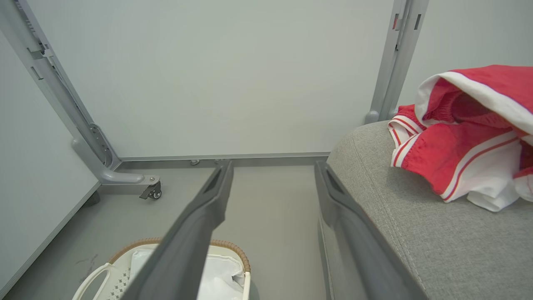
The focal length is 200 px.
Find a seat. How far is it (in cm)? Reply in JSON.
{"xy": [416, 233], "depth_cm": 21.2}
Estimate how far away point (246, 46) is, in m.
0.56
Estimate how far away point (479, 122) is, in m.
0.22
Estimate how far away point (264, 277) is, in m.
0.50
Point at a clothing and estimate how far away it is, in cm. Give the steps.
Pixel: (462, 138)
Edges: (460, 69), (460, 197)
Span in pixels = 197 - 69 = 128 px
True span ≈ 13.5 cm
Depth = focal length * true span / span in pixels = 200 * 13.5 / 128 = 21.1 cm
